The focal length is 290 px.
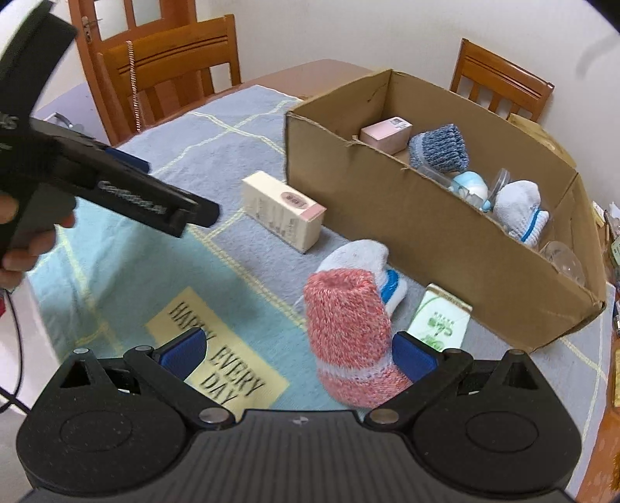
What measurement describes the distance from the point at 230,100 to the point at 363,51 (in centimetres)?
97.0

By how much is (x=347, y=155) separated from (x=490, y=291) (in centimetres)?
15.1

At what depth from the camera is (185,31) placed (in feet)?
1.759

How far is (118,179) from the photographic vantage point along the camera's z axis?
107 millimetres

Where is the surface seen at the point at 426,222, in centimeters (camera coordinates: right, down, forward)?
(8.9, -3.1, 18.8)

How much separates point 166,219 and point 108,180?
0.120 feet

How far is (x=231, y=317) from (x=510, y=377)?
0.198m

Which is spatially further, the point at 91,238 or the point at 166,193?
the point at 91,238

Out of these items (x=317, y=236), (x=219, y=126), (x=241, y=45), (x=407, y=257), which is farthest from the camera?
(x=241, y=45)

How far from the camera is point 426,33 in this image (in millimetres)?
782

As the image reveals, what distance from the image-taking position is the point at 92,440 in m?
0.038

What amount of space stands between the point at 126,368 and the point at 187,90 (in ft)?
2.743

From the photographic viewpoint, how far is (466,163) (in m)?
0.278

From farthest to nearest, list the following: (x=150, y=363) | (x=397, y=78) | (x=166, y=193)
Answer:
(x=397, y=78), (x=166, y=193), (x=150, y=363)

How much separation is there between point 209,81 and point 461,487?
3.011ft

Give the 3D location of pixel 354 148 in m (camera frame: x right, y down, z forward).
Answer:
(0.037, -0.081, 0.185)

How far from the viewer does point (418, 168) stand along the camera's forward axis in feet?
1.065

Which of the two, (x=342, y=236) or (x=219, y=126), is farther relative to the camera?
(x=219, y=126)

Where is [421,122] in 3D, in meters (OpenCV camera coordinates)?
(0.164, -0.194, 0.331)

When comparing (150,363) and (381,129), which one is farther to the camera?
(381,129)

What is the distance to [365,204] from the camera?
21.8 cm

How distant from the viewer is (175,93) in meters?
0.649

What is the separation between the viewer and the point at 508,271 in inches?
6.43
